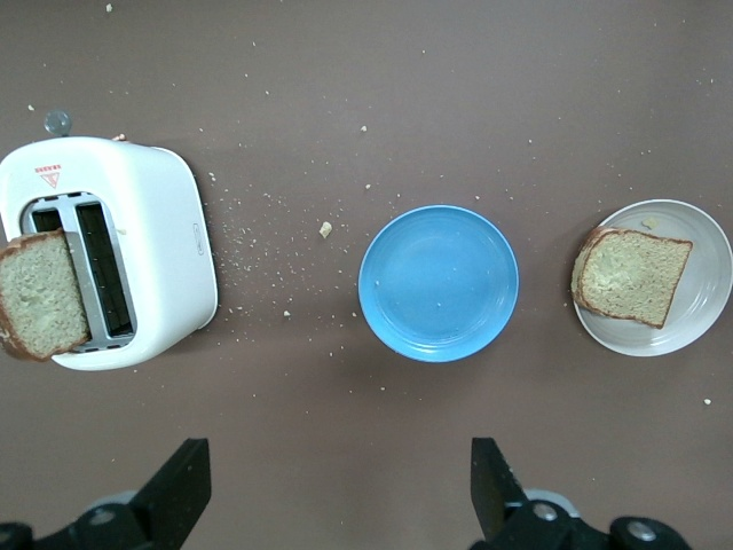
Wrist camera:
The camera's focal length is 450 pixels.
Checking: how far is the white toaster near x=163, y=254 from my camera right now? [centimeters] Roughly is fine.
Roughly 44 centimeters from the viewpoint.
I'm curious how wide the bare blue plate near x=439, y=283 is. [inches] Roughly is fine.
Around 8 inches across.
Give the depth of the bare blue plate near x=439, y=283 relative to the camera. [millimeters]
I'd estimate 565 millimeters.
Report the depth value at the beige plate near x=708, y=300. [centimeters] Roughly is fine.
55 centimeters from the camera.
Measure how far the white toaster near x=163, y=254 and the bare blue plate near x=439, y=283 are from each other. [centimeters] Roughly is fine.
~32 centimeters
